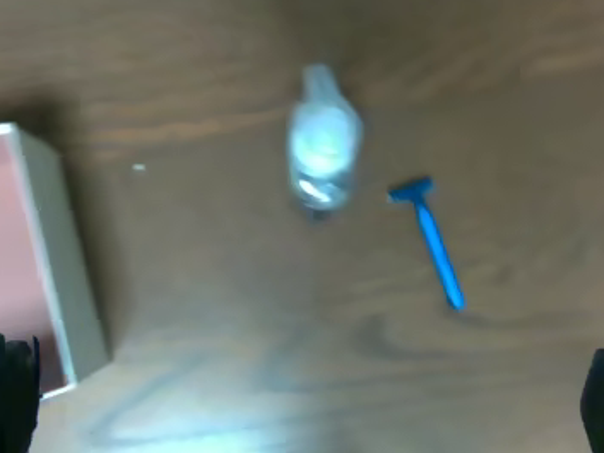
(1) Am I to the right of the blue razor, meaning I should slide left? Reply YES or NO.
Solution: NO
(2) What is the remaining forward travel for the fingers to reach the blue razor?
Solution: The blue razor is 37.3 centimetres ahead.
